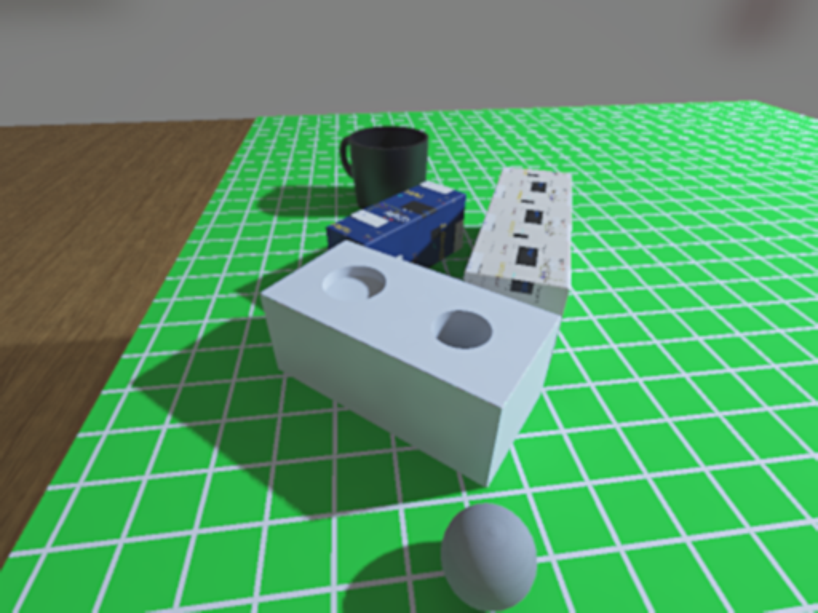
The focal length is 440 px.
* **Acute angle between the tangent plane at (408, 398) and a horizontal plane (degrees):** 90
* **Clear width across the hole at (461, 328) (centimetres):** 3.3
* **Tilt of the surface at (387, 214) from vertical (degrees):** 90
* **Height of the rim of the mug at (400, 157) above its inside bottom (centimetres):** 6.6
